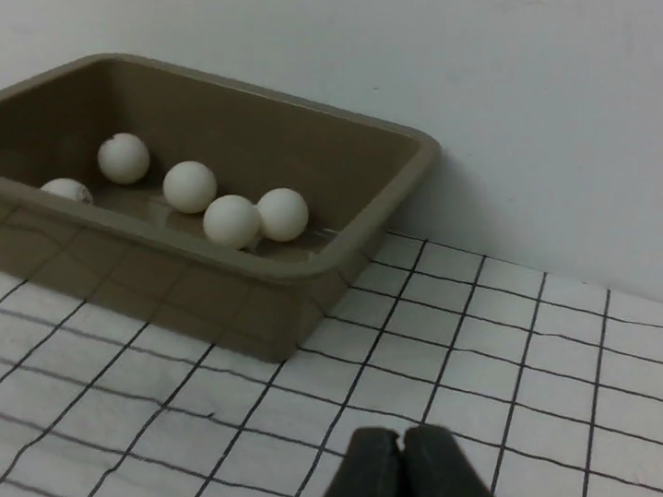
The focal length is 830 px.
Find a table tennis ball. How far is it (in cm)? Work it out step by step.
Location: (191, 185)
Edge pixels: (171, 206), (208, 168)
Apparent size = √((208 − 171)² + (206 − 168)²) = 53 px
Actual size ≈ 4.0 cm
Depth = focal length × actual size / apparent size = 830 × 4.0 / 53 = 62.6 cm
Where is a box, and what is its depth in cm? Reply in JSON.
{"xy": [121, 252], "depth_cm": 49.5}
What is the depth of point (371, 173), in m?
0.632
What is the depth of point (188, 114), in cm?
66.1
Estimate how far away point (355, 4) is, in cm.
59.5
